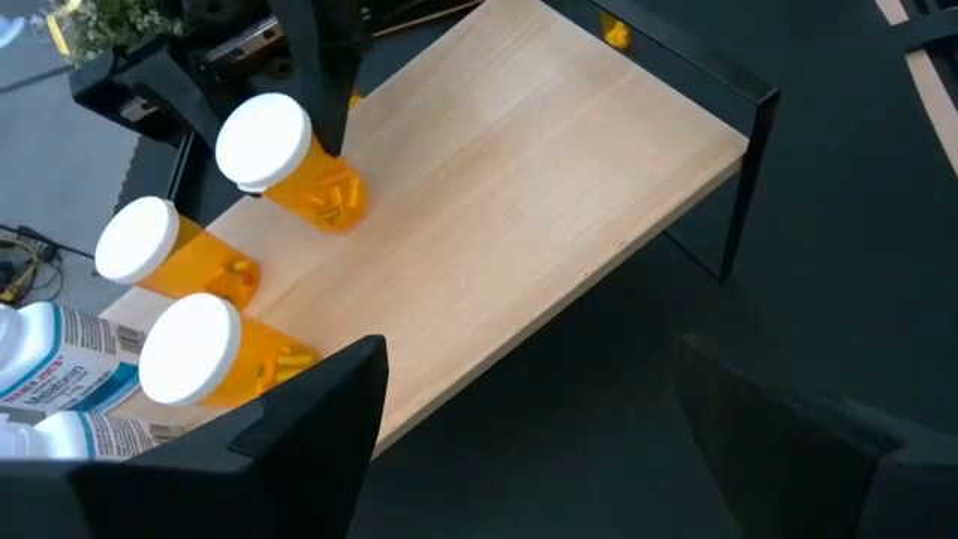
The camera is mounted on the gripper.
**Question:** From the camera's view, can you rule out the white-capped bottle at column 68, row 351 being to the right of the white cap at column 264, row 141? Format: JSON
**Answer:** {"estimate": "yes"}

**Question:** If the gripper's shell got scuffed by the white cap at column 264, row 141, which side, left or right in the camera's view, would the scuff least likely be on? Format: JSON
**Answer:** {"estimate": "right"}

**Question:** Moving your eyes downward from the top of the picture, which do you hit first: the white cap at column 264, row 141 or the white-capped bottle at column 68, row 351? Format: JSON
**Answer:** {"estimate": "the white cap"}

